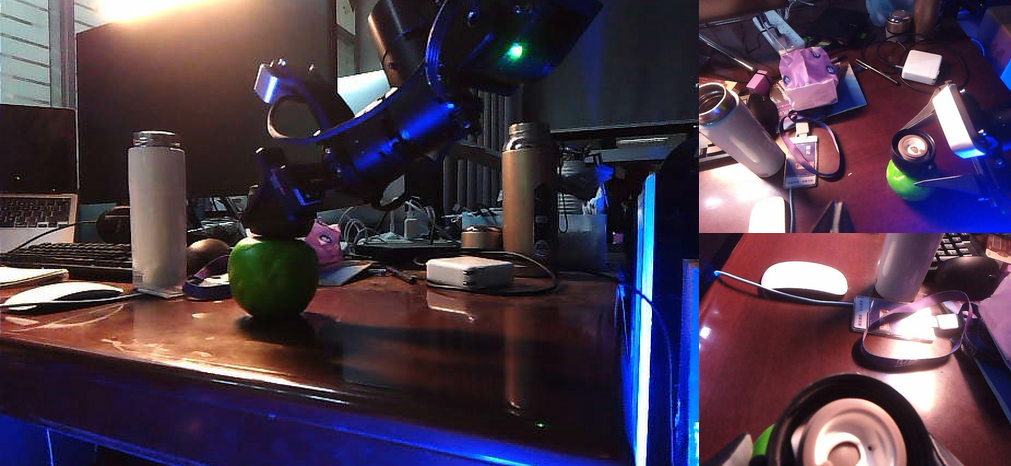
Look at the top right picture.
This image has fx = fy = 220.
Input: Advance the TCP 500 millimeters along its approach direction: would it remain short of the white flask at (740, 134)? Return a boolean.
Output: False
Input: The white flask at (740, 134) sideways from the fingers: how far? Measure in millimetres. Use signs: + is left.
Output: 159
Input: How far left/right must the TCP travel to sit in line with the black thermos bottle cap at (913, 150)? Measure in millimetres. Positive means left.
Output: -84
